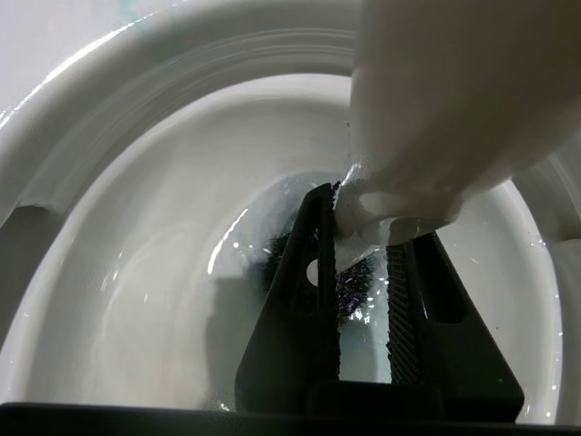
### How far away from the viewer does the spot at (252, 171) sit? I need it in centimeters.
27.5 cm.

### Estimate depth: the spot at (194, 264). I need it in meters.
0.281 m.

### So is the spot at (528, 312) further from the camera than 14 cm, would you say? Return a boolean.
True

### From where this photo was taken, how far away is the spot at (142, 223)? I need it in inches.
9.7 in.

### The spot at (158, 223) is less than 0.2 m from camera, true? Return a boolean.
False

